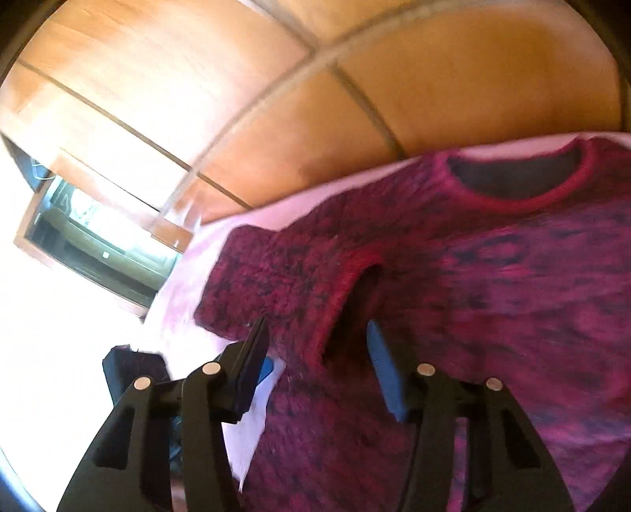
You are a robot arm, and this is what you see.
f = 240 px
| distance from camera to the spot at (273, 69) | 7.8 inches |
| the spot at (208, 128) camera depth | 12.1 inches |
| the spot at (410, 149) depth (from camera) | 10.1 inches |
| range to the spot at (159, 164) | 16.3 inches |
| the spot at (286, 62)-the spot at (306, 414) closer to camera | The spot at (306, 414) |
